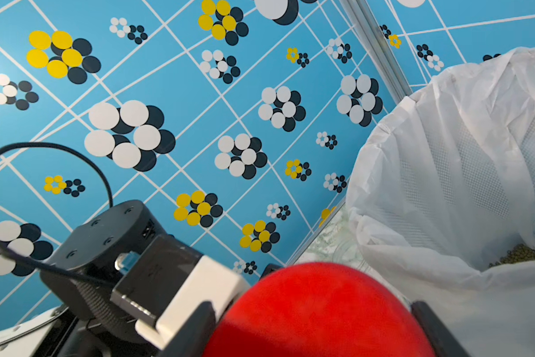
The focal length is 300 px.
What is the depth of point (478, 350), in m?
0.21
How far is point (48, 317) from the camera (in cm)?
25.0
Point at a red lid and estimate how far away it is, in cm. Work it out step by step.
Pixel: (318, 350)
Edge pixels: (209, 342), (428, 342)
Span in pixels = 428 − 209 = 219 px
Physical span ≈ 5.7 cm
Depth = focal length × physical span ÷ span in pixels = 300 × 5.7 ÷ 219 = 7.8 cm
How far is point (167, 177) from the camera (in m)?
0.60
